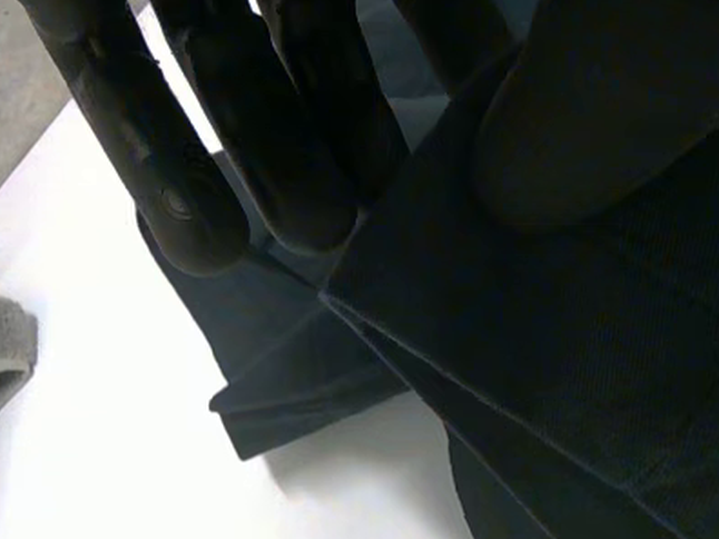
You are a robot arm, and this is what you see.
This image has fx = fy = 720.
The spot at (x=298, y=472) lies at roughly 0.261 m from the camera.
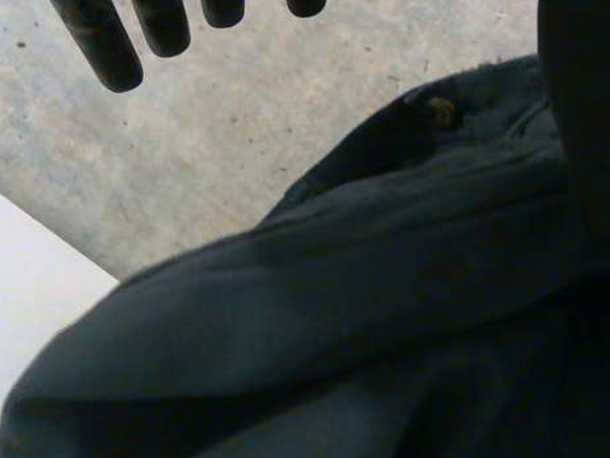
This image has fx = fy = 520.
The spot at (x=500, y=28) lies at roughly 0.449 m from the camera.
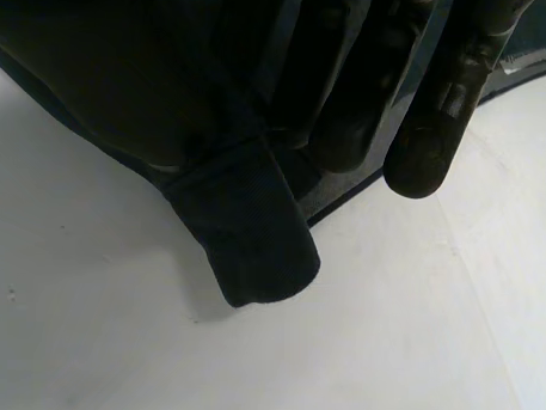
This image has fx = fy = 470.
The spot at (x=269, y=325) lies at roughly 0.165 m from the camera.
